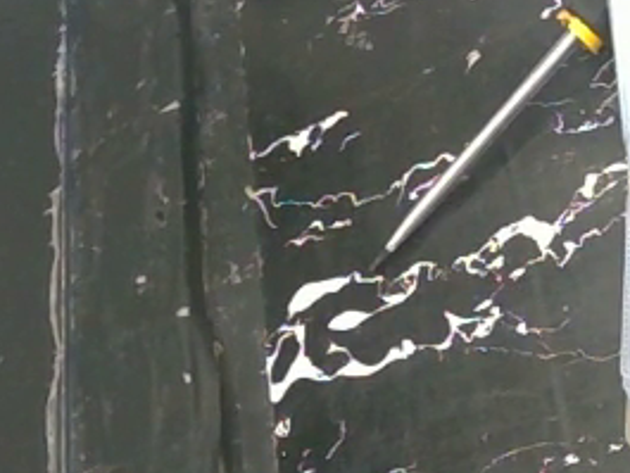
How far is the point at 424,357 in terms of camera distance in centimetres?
32.5

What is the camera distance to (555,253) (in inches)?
12.23

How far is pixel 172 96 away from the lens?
0.451m

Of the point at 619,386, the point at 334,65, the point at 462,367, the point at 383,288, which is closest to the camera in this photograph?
the point at 619,386

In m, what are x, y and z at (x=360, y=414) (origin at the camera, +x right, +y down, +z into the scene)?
(0.015, 0.058, 0.332)

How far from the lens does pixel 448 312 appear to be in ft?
1.071

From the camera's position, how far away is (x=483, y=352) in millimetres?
313

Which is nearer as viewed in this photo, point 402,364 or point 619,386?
point 619,386

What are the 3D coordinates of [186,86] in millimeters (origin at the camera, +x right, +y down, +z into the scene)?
(-52, -61, 448)

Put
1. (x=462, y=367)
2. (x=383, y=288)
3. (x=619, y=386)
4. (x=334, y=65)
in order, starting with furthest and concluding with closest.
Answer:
(x=334, y=65), (x=383, y=288), (x=462, y=367), (x=619, y=386)

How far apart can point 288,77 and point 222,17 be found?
0.056m

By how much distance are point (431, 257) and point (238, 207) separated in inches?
3.75

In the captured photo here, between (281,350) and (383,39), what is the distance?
0.120 meters

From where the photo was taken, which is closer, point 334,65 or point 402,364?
point 402,364

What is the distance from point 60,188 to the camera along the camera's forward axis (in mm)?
467

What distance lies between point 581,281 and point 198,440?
0.153 m

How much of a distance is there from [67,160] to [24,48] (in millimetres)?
81

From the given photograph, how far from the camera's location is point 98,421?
0.406 meters

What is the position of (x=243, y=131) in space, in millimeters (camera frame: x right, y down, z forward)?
(-26, -40, 417)

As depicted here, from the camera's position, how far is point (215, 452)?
367 mm

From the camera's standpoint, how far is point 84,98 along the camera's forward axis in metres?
0.484

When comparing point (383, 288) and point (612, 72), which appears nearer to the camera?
point (612, 72)
